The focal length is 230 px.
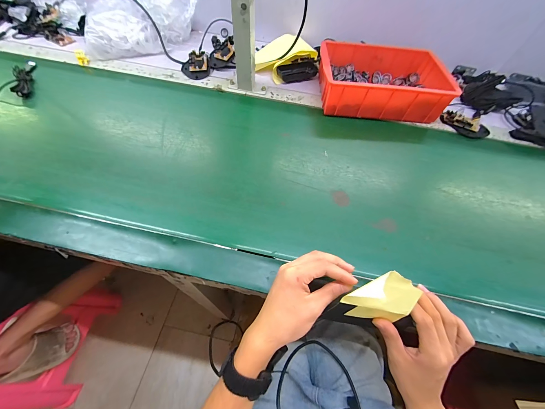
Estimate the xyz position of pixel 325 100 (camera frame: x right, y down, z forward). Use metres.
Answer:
(0.123, -0.242, 0.533)

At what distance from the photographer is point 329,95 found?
511 millimetres

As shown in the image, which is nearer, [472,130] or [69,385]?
[472,130]

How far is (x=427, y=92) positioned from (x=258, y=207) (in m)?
0.447

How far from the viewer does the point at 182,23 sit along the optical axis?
0.661 metres

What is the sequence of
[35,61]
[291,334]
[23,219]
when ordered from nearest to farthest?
[291,334]
[23,219]
[35,61]

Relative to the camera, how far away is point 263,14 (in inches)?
27.30

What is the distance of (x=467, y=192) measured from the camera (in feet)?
1.458

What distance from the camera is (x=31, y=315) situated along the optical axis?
2.028 feet

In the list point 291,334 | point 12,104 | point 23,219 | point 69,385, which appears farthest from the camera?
point 69,385

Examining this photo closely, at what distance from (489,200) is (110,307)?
1.250 meters

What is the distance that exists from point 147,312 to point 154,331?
84mm

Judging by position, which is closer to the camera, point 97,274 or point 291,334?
point 291,334

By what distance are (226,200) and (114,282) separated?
0.840m

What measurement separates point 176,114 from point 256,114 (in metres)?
0.182

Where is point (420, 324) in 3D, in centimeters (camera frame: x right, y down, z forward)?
(19.2, 15.6, 29.6)

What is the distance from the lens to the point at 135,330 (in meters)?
0.930

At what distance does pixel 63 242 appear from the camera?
351 millimetres

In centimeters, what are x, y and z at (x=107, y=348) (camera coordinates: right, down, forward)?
(-64.3, 56.0, 89.2)

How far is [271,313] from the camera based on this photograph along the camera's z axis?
273 millimetres

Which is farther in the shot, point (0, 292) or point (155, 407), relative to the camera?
point (155, 407)

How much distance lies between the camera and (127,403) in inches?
32.51

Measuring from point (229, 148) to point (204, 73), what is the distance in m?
0.285
